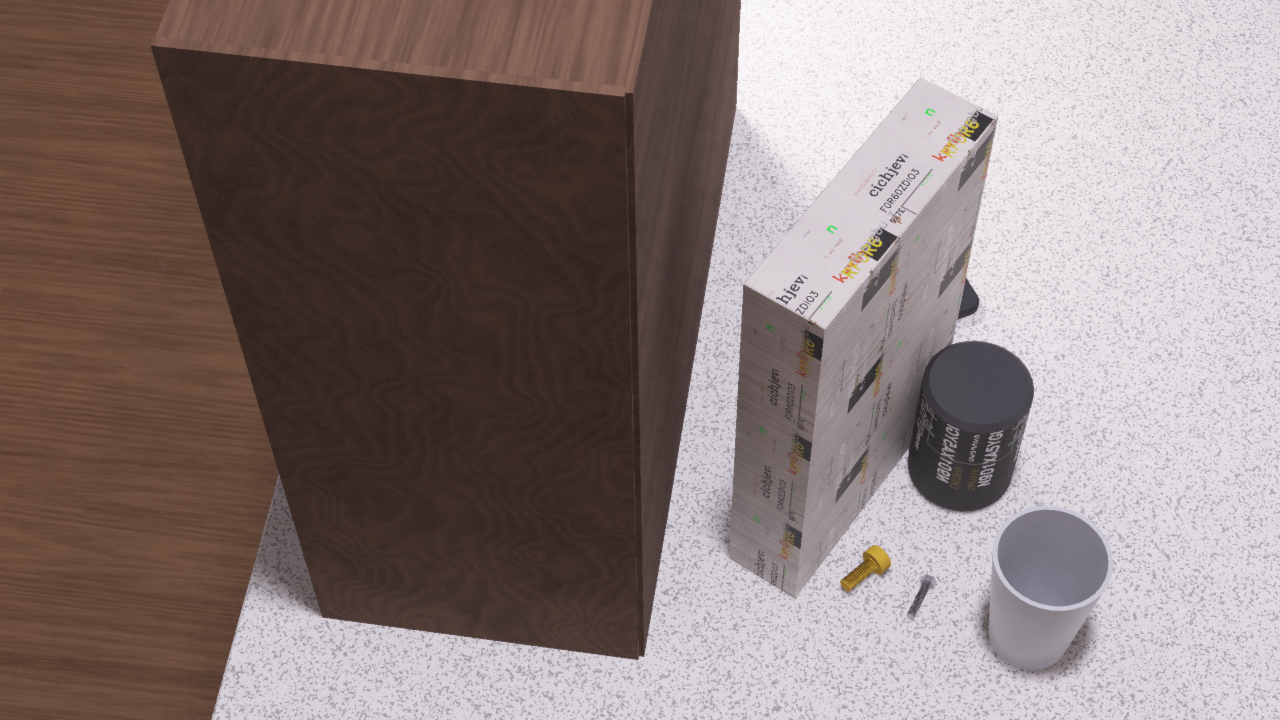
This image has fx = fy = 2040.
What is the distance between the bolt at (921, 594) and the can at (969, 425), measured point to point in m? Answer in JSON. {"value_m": 0.13}
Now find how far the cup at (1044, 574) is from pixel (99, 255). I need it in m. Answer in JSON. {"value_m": 1.40}
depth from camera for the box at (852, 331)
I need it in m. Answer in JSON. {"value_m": 1.18}
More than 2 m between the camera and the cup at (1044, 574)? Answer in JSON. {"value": false}
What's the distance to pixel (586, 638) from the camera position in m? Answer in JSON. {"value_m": 1.35}
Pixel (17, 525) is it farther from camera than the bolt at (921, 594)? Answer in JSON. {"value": true}
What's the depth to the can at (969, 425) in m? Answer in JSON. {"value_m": 1.34}
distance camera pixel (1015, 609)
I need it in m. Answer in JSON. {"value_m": 1.28}
